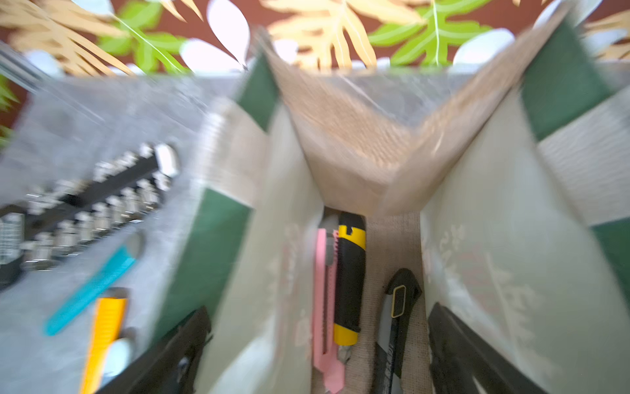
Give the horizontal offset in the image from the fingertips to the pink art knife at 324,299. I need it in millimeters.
11 millimeters right
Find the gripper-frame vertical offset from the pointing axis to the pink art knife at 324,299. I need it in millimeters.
128 millimeters down
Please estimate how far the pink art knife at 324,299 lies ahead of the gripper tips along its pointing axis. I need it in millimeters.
roughly 118 millimeters
